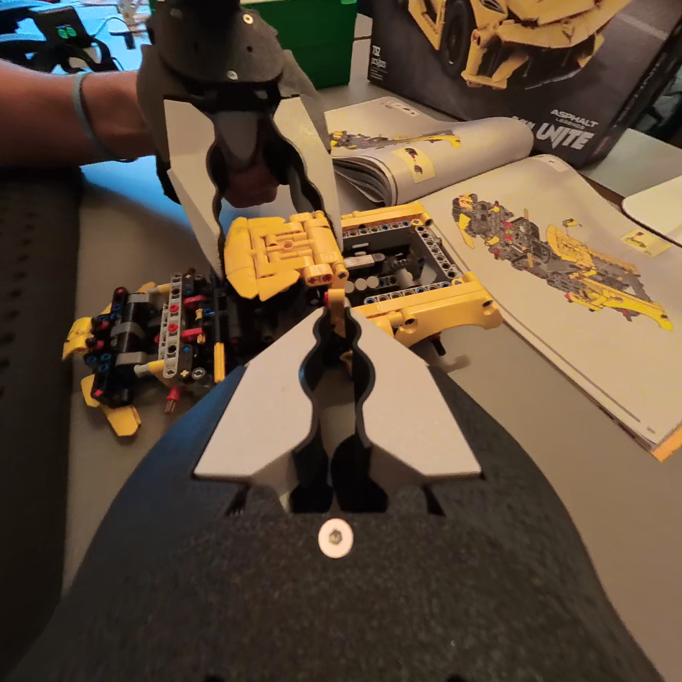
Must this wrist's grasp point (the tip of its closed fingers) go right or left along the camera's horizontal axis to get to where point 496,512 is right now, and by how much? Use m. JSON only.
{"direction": "right", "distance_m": 0.032}

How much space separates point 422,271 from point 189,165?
158mm

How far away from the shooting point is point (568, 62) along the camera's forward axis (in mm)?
294

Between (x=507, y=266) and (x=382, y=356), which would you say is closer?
(x=382, y=356)

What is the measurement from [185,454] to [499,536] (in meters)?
0.069

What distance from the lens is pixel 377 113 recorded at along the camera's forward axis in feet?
1.382

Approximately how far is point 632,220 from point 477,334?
226mm

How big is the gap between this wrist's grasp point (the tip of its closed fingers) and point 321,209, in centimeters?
7.7

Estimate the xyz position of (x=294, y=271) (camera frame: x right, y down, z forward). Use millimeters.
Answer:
(-24, -36, 149)

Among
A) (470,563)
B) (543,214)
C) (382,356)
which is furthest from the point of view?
(543,214)

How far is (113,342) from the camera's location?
0.175 m

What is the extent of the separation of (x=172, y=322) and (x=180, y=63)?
0.147 metres

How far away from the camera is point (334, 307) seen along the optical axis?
14.3 centimetres

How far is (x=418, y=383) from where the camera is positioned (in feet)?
0.290

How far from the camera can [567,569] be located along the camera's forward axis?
0.161 ft

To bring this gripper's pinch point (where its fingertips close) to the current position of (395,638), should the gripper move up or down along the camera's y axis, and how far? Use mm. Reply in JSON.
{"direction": "down", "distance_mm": 56}

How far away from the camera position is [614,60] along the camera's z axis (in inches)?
10.63

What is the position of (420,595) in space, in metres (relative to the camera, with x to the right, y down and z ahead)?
(0.012, 0.038, 0.043)

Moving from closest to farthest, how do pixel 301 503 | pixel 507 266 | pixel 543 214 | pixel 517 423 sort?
pixel 301 503 < pixel 517 423 < pixel 507 266 < pixel 543 214

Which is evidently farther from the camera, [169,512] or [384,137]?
[384,137]

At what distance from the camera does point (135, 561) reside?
0.050 m

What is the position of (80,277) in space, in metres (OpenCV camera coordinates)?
(-0.220, -0.053, 0.242)

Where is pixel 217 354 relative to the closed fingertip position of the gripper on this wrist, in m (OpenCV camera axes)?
(-0.066, 0.022, 0.003)

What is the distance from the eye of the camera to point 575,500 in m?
0.148

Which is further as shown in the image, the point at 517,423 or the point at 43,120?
the point at 43,120

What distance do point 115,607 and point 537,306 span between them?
0.860 feet
